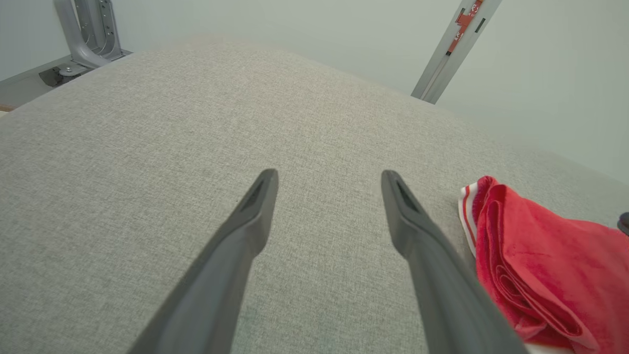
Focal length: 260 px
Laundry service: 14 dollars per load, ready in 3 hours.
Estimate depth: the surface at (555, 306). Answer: The depth is 16.1 centimetres.
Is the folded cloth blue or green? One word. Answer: Red
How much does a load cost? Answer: A load costs 14 dollars.
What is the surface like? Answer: It is a flat, light grey surface with a fine, fabric-like texture.
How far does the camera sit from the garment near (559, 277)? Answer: Its depth is about 18.5 centimetres.
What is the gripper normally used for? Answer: It is used for grasping and moving objects.
